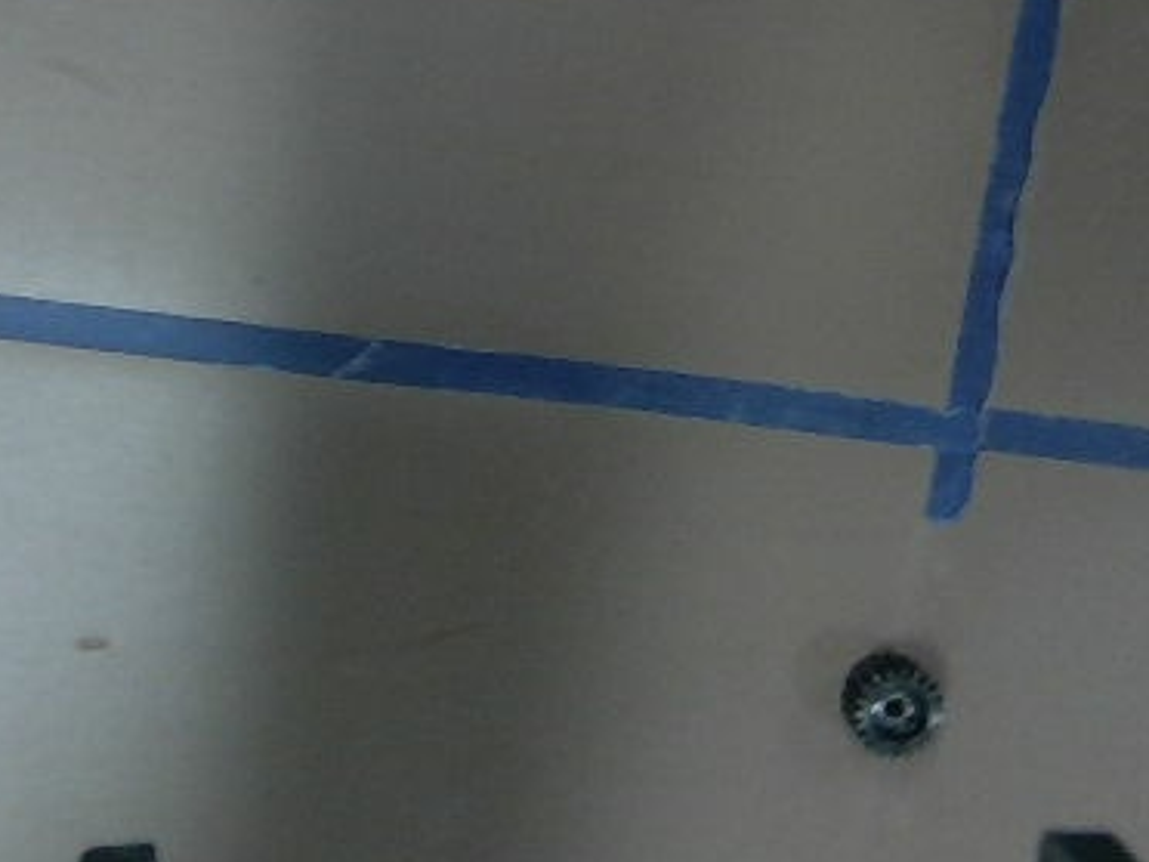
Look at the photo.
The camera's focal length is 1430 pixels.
> Width across the small black toothed gear, please. Use a full sentence.
Measured across, the small black toothed gear comes to 2.4 centimeters.
